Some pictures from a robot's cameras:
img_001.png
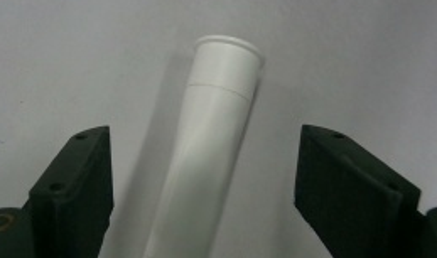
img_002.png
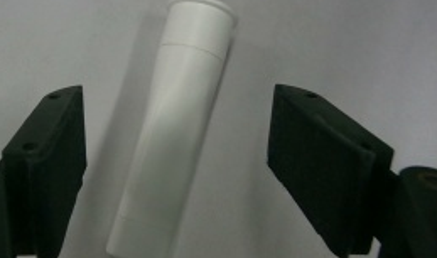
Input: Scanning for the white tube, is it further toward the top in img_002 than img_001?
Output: yes
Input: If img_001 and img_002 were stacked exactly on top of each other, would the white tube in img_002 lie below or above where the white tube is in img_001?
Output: above
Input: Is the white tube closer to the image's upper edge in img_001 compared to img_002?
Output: no
